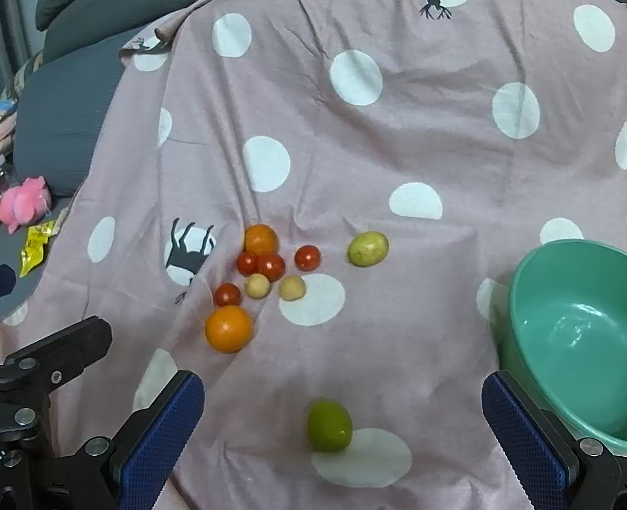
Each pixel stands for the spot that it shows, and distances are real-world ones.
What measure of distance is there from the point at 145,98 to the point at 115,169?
4.87 inches

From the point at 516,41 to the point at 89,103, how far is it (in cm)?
71.4

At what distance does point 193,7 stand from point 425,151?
0.423 meters

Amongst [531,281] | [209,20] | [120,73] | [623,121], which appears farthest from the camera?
[120,73]

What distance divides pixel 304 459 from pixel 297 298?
17.8cm

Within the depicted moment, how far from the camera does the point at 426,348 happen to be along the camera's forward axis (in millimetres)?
287

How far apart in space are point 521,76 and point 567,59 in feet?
0.244

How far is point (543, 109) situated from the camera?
337 mm

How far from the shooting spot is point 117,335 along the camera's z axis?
1.106 feet

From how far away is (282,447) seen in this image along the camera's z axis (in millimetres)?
228

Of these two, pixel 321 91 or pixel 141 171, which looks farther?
pixel 141 171

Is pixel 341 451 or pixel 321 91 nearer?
pixel 341 451

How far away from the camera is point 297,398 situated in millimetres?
274

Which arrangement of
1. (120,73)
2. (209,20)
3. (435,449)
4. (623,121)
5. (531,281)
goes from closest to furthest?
(435,449) → (531,281) → (623,121) → (209,20) → (120,73)

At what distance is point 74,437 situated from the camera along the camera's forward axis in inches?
9.74

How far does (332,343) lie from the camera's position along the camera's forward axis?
0.315 m

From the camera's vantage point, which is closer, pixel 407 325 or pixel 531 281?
pixel 531 281

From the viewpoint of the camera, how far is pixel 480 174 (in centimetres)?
40.3

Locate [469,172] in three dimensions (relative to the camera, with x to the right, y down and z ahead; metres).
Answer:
(0.197, -0.108, 0.407)

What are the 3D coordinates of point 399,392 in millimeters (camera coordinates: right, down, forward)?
(69, 112, 262)

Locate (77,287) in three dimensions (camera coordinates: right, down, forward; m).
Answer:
(-0.341, 0.042, 0.417)

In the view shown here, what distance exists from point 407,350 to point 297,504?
6.41 inches

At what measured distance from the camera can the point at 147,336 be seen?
342mm
